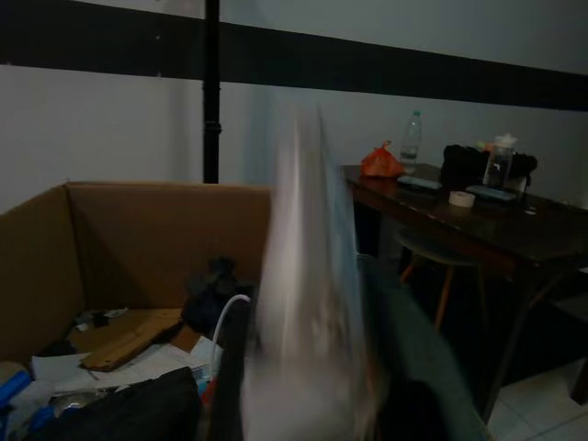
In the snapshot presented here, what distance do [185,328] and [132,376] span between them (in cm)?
7.8

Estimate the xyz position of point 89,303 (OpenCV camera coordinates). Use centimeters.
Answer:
(-24.4, 10.5, 44.4)

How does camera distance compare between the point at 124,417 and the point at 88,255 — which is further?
the point at 88,255

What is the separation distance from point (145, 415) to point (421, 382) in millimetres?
50

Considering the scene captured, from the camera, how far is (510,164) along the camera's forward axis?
116.0 centimetres

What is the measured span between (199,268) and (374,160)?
40.74 inches

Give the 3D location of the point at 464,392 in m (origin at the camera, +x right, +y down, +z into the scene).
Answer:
(0.029, 0.030, 0.062)

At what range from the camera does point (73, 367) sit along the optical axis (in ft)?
1.169

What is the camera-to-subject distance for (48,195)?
1.255 ft

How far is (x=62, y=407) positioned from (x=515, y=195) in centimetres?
125.1

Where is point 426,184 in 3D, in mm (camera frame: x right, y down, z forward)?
(443, -106, 1243)

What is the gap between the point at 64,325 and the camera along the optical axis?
1.344 feet

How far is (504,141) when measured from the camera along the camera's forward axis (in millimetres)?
1121

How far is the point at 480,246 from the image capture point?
89.1 centimetres

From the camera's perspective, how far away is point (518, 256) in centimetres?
83.7

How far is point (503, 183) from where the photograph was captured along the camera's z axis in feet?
3.833

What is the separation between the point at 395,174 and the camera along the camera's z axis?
53.09 inches

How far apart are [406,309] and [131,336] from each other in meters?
0.397

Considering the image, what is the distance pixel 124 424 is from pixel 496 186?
129.1cm
